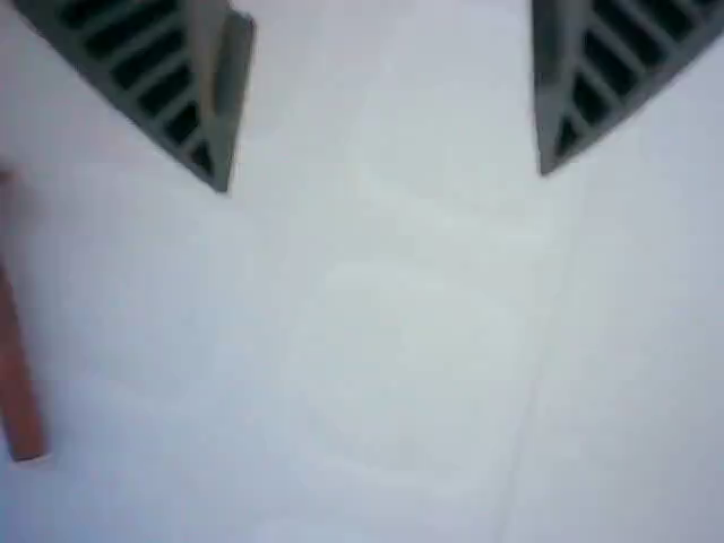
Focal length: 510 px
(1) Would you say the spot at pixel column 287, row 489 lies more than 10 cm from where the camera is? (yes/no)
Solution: yes
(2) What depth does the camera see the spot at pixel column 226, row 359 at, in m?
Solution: The spot at pixel column 226, row 359 sits about 0.281 m away.
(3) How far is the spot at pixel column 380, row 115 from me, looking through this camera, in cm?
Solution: Looks like 28.2 cm.
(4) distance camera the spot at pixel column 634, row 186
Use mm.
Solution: The spot at pixel column 634, row 186 sits about 268 mm away.
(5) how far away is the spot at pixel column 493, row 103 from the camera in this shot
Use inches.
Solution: About 10.9 in from the camera.
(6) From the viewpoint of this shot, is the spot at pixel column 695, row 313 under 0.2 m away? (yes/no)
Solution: no
